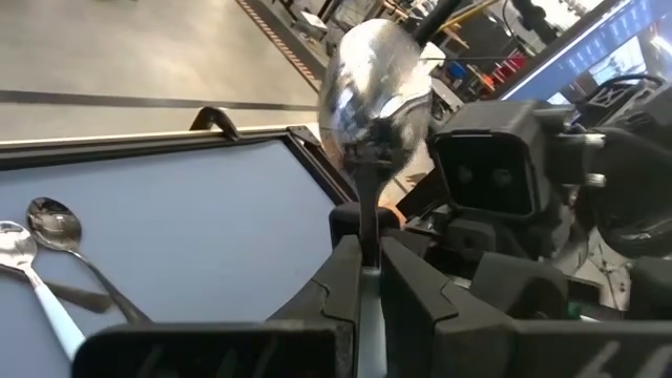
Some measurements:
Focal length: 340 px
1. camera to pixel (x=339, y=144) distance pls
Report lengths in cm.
10.0 centimetres
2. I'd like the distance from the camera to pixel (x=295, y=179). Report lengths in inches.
24.4 inches
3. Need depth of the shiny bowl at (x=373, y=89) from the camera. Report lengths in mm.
97 millimetres
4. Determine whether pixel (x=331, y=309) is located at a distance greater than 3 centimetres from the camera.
Yes
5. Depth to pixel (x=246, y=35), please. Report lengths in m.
3.118 metres
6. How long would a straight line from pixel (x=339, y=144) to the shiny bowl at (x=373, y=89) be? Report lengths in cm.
1.8 centimetres
